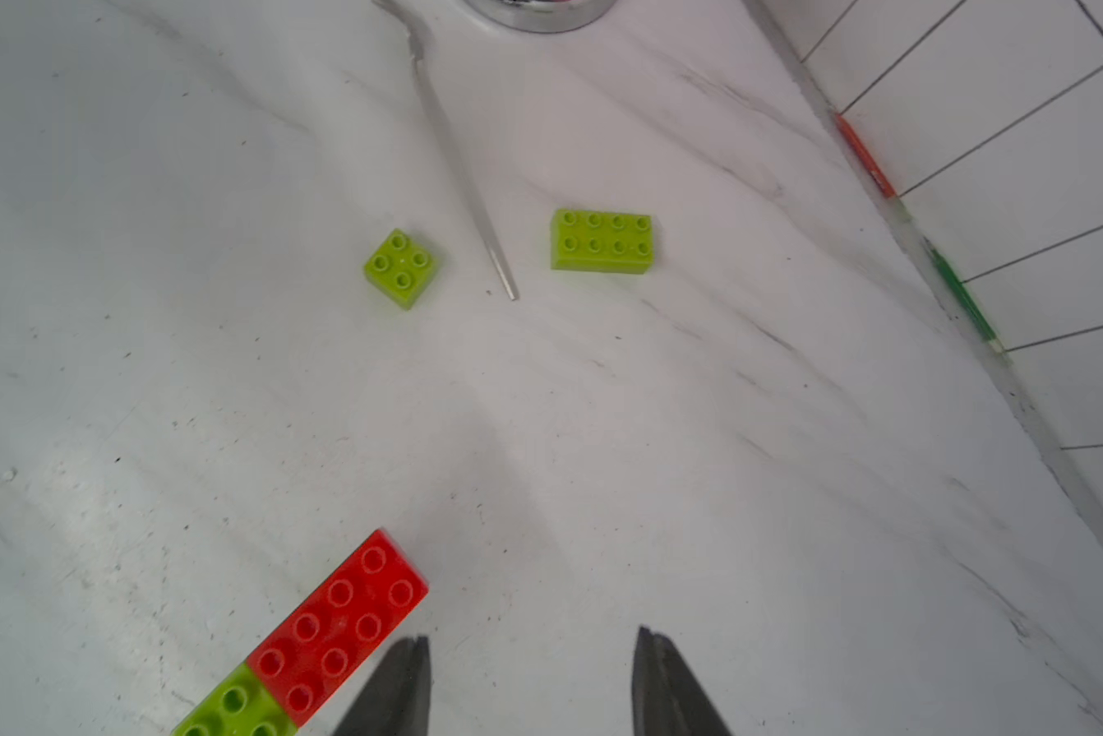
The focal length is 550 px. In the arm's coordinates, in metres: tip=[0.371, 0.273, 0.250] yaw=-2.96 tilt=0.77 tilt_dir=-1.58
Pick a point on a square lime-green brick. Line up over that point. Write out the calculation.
Square lime-green brick: at (236, 731)
Spot straight below the gripper: (456, 571)
Gap right in the picture ≈ -0.082 m
Gap up in the picture ≈ -0.046 m
Picture right, in the arm's axes = (cos(yaw), sin(yaw)) = (cos(-2.96), sin(-2.96)) = (-0.984, -0.181)
Picture up, in the arm's axes = (-sin(yaw), cos(yaw)) = (0.181, -0.984)
Move = gap right × picture right + gap up × picture up = -0.082 × (-0.984, -0.181) + (-0.046) × (0.181, -0.984) = (0.072, 0.060) m
Target = tip + move = (0.371, 0.273) + (0.072, 0.060) = (0.443, 0.333) m
Distance to move = √(0.072² + 0.060²) = 0.094 m
Lined up before the move (within 0.02 m)? 0.094 ≥ 0.02, so no
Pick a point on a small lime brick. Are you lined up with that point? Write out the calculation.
Small lime brick: at (400, 268)
Spot straight below the gripper: (456, 571)
Gap right in the picture ≈ -0.042 m
Gap up in the picture ≈ 0.157 m
Picture right, in the arm's axes = (cos(yaw), sin(yaw)) = (cos(-2.96), sin(-2.96)) = (-0.984, -0.181)
Picture up, in the arm's axes = (-sin(yaw), cos(yaw)) = (0.181, -0.984)
Move = gap right × picture right + gap up × picture up = -0.042 × (-0.984, -0.181) + 0.157 × (0.181, -0.984) = (0.070, -0.147) m
Target = tip + move = (0.371, 0.273) + (0.070, -0.147) = (0.441, 0.126) m
Distance to move = √(0.070² + (-0.147)²) = 0.163 m
Lined up (within 0.02 m)? 0.163 ≥ 0.02, so no
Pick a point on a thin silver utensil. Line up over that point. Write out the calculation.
Thin silver utensil: at (384, 1)
Spot straight below the gripper: (456, 571)
Gap right in the picture ≈ -0.069 m
Gap up in the picture ≈ 0.346 m
Picture right, in the arm's axes = (cos(yaw), sin(yaw)) = (cos(-2.96), sin(-2.96)) = (-0.984, -0.181)
Picture up, in the arm's axes = (-sin(yaw), cos(yaw)) = (0.181, -0.984)
Move = gap right × picture right + gap up × picture up = -0.069 × (-0.984, -0.181) + 0.346 × (0.181, -0.984) = (0.131, -0.328) m
Target = tip + move = (0.371, 0.273) + (0.131, -0.328) = (0.502, -0.055) m
Distance to move = √(0.131² + (-0.328)²) = 0.353 m
Lined up before the move (within 0.02 m)? 0.353 ≥ 0.02, so no
